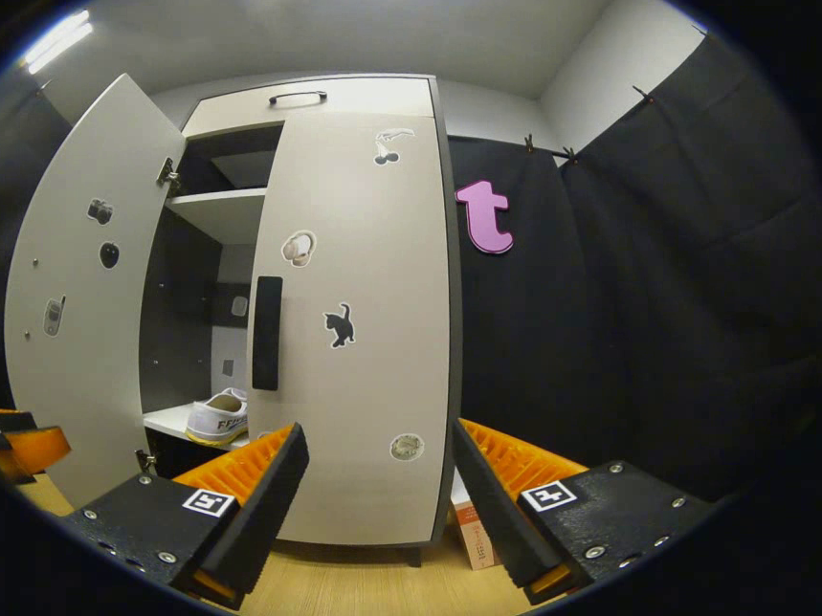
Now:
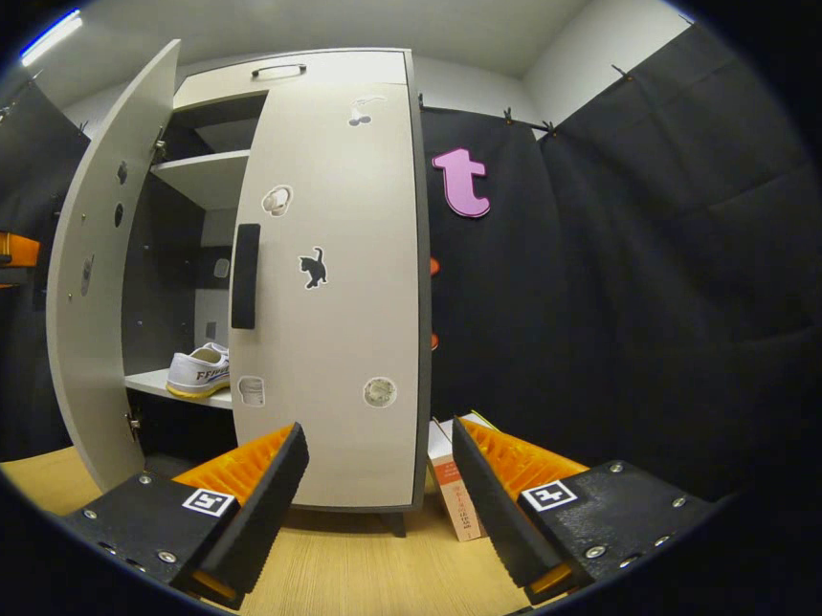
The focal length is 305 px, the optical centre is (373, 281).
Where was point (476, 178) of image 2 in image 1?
[498, 212]
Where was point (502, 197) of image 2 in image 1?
[525, 231]
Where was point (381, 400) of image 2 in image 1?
[408, 454]
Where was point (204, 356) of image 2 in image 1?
[224, 404]
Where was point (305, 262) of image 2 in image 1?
[331, 319]
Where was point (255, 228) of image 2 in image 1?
[277, 281]
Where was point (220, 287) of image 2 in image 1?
[238, 325]
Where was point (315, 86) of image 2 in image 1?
[336, 117]
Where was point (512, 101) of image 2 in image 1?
[531, 126]
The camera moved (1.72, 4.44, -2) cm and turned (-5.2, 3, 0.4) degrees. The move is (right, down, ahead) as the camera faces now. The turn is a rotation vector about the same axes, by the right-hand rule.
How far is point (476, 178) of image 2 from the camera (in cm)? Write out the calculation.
Same point in image 1: (498, 212)
Lens distortion: too large to triangulate
Depth by eye ~ 95.2 cm
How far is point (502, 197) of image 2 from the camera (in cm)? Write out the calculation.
Same point in image 1: (525, 231)
Lens distortion: too large to triangulate
Depth by eye ~ 93.6 cm
